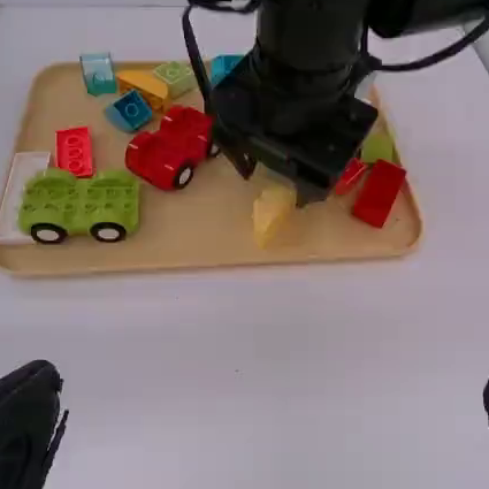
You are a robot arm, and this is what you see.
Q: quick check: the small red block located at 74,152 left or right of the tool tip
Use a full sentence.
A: To reach the small red block located at 74,152, the hand has to go left.
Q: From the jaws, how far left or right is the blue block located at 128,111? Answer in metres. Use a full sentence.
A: The left/right displacement of the blue block located at 128,111 relative to the tool tip is 0.150 metres left.
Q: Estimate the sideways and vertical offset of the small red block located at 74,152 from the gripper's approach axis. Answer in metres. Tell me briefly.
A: Move the gripper 0.193 metres left and 0.059 metres down.
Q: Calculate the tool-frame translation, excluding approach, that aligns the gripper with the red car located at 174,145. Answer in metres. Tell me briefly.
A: It's 0.095 metres left and 0.051 metres down.
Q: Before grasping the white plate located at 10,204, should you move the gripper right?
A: No
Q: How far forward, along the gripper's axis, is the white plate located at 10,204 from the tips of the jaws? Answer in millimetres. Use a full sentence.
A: Moving straight along its axis, the tool tip reaches the level of the white plate located at 10,204 after 287 millimetres.
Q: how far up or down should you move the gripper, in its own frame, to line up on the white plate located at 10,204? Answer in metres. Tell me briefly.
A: You'd move 0.088 metres down.
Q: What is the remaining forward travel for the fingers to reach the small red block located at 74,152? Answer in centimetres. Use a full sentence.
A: For the fingertips to be even with the small red block located at 74,152, the arm must advance 34.5 centimetres.
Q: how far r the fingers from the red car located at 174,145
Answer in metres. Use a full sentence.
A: The gap from the gripper tips to the red car located at 174,145 is around 0.359 metres.
